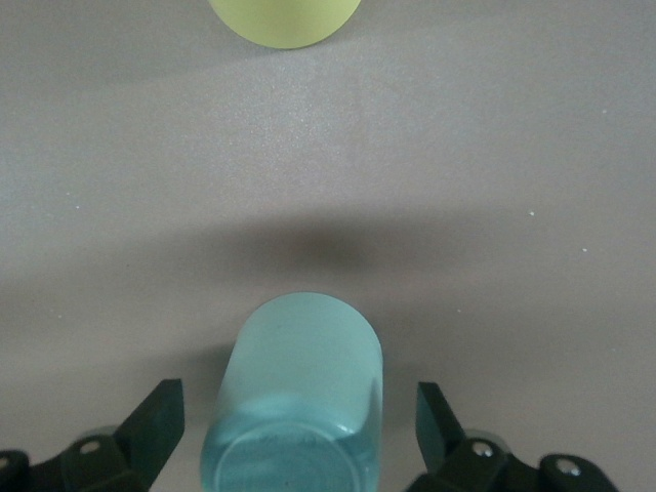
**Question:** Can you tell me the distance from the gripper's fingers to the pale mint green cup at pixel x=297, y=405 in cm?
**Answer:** 5.1 centimeters.

